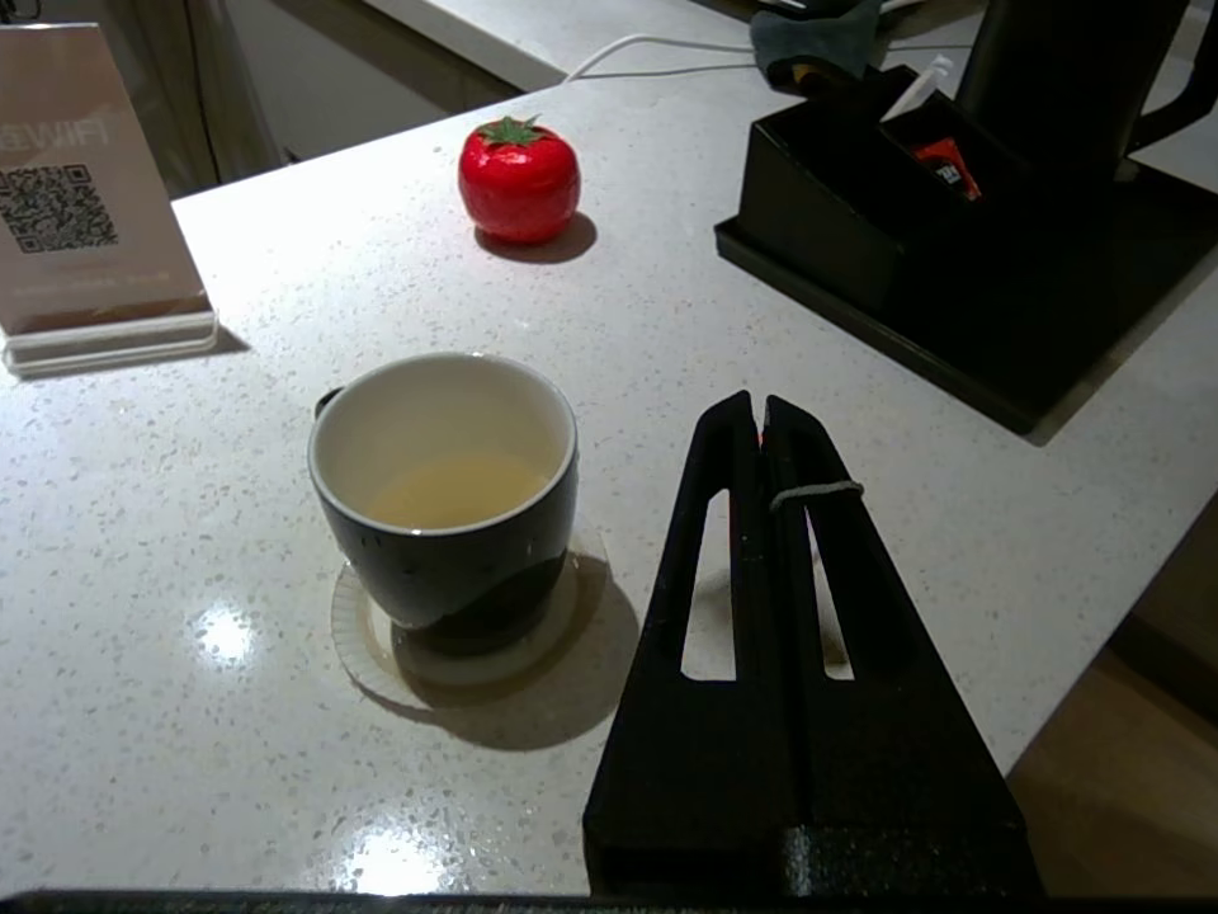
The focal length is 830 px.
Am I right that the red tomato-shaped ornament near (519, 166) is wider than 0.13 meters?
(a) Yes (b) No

(b) No

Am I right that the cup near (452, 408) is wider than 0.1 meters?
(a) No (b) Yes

(a) No

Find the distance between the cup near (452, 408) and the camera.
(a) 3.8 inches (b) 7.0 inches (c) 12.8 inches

(c) 12.8 inches

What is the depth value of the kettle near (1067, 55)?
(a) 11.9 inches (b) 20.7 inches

(b) 20.7 inches

